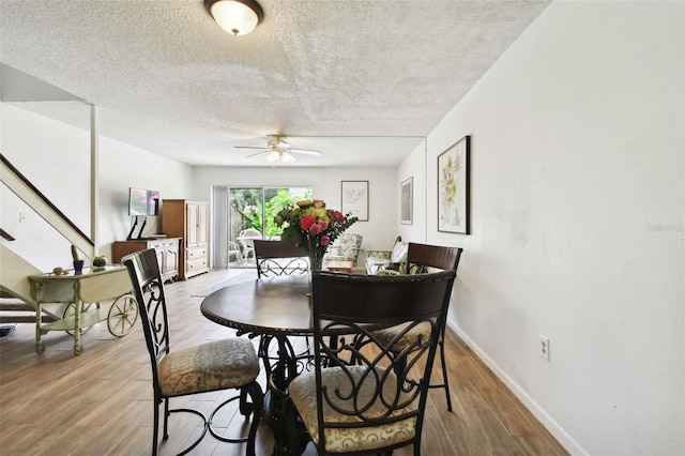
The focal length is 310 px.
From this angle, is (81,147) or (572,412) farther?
(81,147)

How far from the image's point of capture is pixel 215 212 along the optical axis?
7027 millimetres

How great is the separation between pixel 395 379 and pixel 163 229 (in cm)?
576

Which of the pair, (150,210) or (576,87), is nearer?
(576,87)

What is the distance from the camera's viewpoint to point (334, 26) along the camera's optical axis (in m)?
1.91

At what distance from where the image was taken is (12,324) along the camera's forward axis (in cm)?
325

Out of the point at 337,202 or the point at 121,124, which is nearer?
the point at 121,124

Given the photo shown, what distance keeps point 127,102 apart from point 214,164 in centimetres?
355

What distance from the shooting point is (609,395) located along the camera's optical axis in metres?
1.30

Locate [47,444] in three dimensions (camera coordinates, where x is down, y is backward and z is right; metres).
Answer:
(1.10, -1.57, -1.50)

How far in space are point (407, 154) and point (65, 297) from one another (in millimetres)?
5036

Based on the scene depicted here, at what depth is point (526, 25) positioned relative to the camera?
1872mm

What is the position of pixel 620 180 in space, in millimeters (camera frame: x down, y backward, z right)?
(-194, -1256, 1130)

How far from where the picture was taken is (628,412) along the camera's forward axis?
121 cm

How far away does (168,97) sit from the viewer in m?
3.06

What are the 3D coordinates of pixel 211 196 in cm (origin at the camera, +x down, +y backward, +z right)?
(-72, -700, -297)

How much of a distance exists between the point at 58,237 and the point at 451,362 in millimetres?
4632

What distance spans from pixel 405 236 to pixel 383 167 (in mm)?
1832

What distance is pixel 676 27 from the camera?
1044 millimetres

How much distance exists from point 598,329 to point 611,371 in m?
0.17

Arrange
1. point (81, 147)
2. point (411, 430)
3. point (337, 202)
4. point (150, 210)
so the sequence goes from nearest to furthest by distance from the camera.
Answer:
1. point (411, 430)
2. point (81, 147)
3. point (150, 210)
4. point (337, 202)

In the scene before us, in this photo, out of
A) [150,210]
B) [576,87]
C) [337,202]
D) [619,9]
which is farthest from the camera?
[337,202]

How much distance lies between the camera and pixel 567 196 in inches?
61.2
